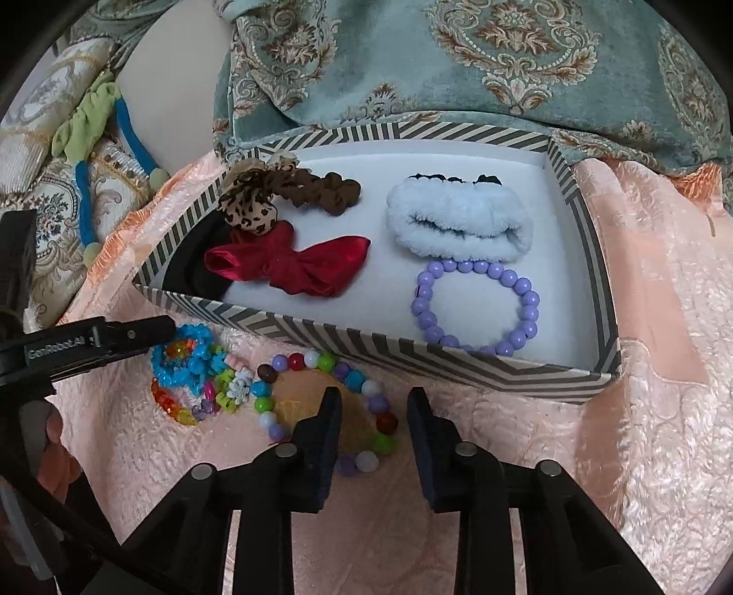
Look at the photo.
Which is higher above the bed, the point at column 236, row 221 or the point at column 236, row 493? It's the point at column 236, row 493.
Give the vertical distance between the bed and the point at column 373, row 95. It's 0.046 meters up.
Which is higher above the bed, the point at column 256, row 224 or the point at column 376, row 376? The point at column 256, row 224 is higher.
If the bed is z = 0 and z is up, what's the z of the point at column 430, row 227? Its height is 0.025 meters.
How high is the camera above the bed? The camera is at 0.121 meters.
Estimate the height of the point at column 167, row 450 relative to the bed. Its height is 0.000 meters.
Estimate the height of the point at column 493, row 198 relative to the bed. It's 0.033 meters up.
